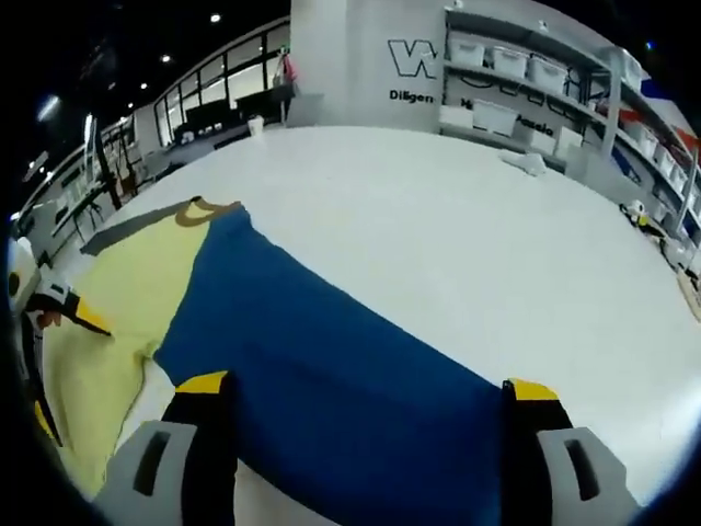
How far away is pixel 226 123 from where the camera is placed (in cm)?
201.8

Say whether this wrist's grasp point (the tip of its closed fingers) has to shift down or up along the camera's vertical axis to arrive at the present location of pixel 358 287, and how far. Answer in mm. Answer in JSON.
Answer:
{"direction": "up", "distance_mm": 46}

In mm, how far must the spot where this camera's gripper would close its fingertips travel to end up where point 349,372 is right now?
20

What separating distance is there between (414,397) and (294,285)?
11.3 centimetres

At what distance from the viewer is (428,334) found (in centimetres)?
13.7

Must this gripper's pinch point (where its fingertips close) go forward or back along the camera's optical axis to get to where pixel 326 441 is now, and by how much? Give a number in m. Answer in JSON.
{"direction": "back", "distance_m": 0.040}

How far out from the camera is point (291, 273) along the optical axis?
0.176 m

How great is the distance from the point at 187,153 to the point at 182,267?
8.522 feet

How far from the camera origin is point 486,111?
1.375 metres

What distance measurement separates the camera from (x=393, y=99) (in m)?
1.912

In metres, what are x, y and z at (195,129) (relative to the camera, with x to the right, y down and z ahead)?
(-1.946, -1.681, 1.761)

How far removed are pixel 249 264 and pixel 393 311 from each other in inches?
5.01

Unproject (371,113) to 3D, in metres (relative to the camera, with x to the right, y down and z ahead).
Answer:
(0.093, -1.752, 2.083)

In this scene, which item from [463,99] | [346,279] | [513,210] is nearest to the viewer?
[346,279]

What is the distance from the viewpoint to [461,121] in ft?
4.622

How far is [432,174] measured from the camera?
35.1 cm

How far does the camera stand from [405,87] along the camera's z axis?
178.2 cm

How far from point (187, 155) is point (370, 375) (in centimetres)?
279.2

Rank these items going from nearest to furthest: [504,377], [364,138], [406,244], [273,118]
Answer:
[504,377] < [406,244] < [364,138] < [273,118]

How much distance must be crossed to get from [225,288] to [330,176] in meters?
0.247

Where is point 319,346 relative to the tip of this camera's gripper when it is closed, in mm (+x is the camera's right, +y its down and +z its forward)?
(-37, -13, 3)

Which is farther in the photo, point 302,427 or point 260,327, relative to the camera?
point 260,327

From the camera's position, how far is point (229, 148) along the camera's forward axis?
0.668 m

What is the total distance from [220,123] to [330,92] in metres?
1.405

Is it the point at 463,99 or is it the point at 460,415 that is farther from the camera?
the point at 463,99

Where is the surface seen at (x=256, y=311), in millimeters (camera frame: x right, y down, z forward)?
(-74, 26, 148)
